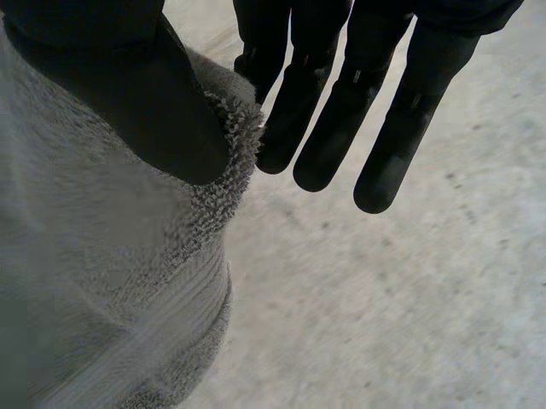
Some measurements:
The real-world distance between point (275, 258) and point (449, 227) is approximately 8.0 inches.
The camera is separated from point (454, 210) by 15.4 inches.
distance from point (485, 300) to point (466, 179) is roughly 5.5 inches
From where the picture was taken, point (449, 227) is about 15.2 inches away.
